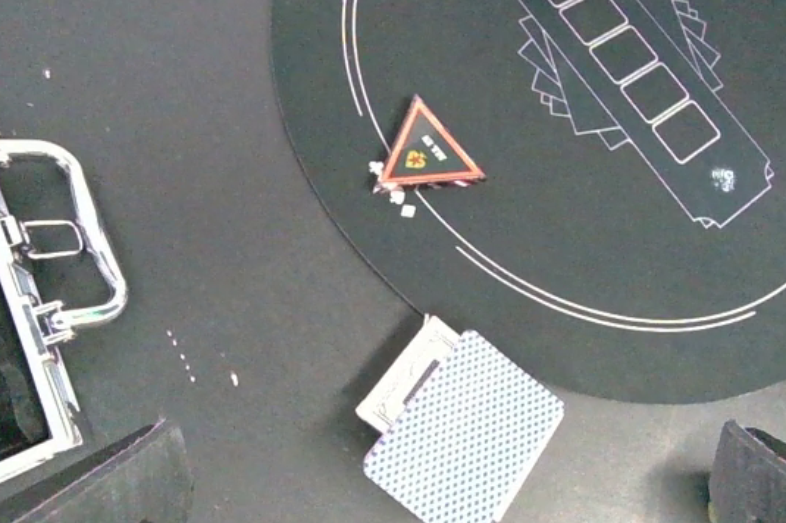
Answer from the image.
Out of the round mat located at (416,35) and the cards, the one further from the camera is the round mat.
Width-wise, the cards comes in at 8.7 cm.
